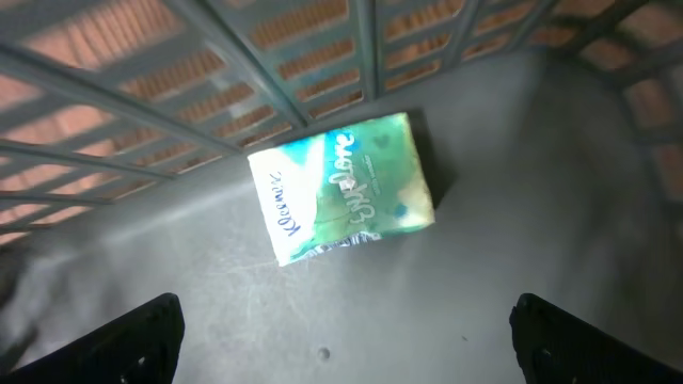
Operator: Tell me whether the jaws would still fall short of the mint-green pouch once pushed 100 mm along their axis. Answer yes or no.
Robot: No.
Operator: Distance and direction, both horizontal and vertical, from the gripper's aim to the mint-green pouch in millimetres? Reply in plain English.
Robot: I'd say 1 mm right and 4 mm up.
